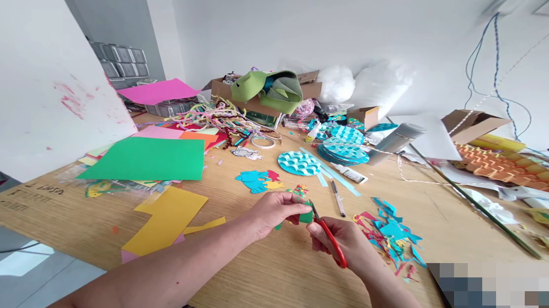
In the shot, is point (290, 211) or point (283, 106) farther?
point (283, 106)

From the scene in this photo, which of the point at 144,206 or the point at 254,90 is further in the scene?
the point at 254,90

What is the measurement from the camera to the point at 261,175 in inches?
16.92

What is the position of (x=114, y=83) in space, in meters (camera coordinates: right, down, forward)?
(-0.637, -0.375, 0.550)

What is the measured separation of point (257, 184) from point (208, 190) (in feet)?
0.399

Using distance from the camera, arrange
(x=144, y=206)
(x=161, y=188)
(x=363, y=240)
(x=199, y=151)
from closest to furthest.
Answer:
(x=363, y=240), (x=144, y=206), (x=161, y=188), (x=199, y=151)

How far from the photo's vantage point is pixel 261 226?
222mm

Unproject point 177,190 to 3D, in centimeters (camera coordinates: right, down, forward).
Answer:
(-21.6, 10.9, 32.0)

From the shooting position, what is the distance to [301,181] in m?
0.449

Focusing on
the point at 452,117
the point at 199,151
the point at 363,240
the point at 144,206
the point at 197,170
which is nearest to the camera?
the point at 363,240

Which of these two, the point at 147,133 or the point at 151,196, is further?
the point at 147,133

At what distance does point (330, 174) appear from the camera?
0.503 meters

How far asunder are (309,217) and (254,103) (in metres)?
0.547

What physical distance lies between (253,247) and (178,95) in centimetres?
74.1

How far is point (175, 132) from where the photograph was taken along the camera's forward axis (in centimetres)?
49.2

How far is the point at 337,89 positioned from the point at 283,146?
1.794 feet

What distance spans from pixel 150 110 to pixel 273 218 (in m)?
0.718

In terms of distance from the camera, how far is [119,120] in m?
0.378

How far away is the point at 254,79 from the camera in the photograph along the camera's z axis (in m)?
0.450

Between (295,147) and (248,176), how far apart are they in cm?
26.9

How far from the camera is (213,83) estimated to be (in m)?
0.584

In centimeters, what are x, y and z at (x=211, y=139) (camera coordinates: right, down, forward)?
(-21.3, -6.5, 50.1)

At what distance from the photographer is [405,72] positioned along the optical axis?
80.7 cm
